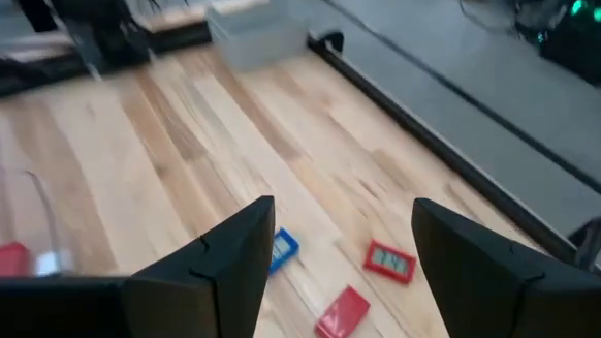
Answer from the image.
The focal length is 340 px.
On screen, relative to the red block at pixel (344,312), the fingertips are higher.
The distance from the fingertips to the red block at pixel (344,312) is 322 mm.
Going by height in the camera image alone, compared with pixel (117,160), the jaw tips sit lower.
